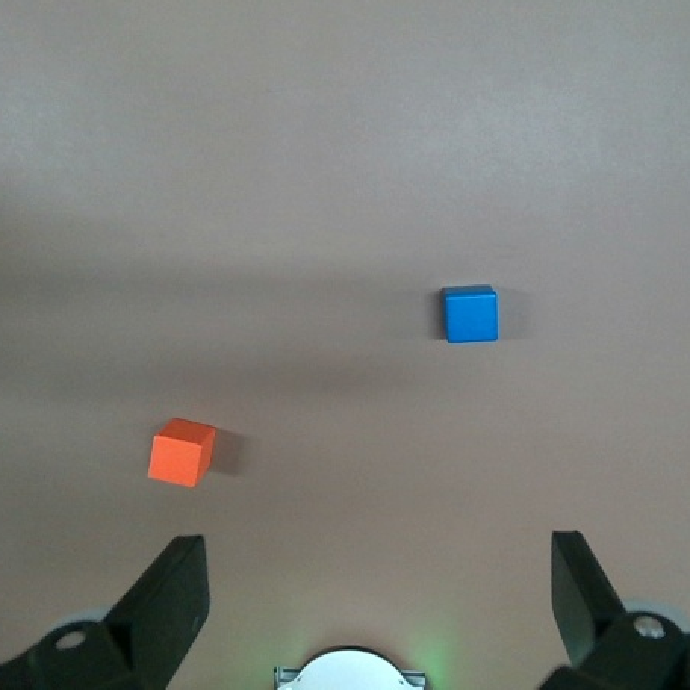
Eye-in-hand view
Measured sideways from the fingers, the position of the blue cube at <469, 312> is 0.065 m right.
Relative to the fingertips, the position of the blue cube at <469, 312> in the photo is higher.
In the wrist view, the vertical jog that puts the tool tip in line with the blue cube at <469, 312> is 0.029 m up.
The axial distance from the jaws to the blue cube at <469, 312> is 0.411 m.
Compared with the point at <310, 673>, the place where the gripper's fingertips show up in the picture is higher.
